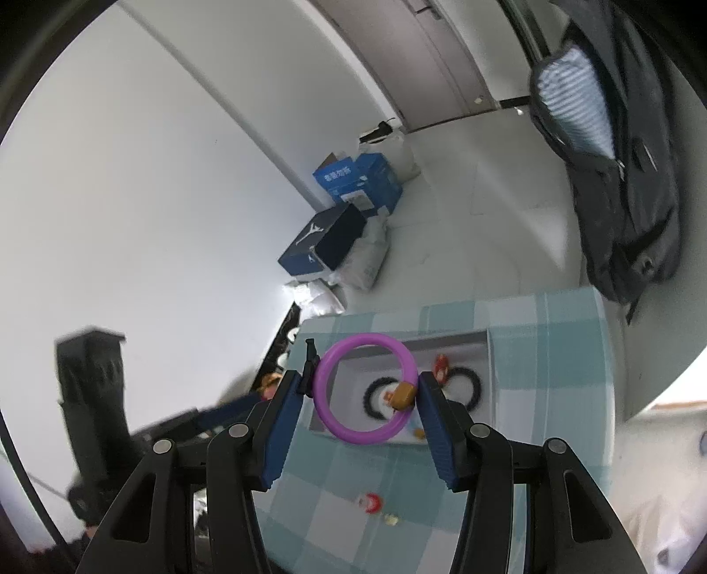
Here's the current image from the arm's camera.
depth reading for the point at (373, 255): 43.2 inches
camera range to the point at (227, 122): 35.7 inches
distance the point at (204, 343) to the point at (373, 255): 30.1 inches
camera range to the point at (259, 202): 43.1 inches
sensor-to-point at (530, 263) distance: 29.8 inches
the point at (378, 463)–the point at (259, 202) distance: 45.2 inches
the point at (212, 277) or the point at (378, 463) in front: the point at (378, 463)
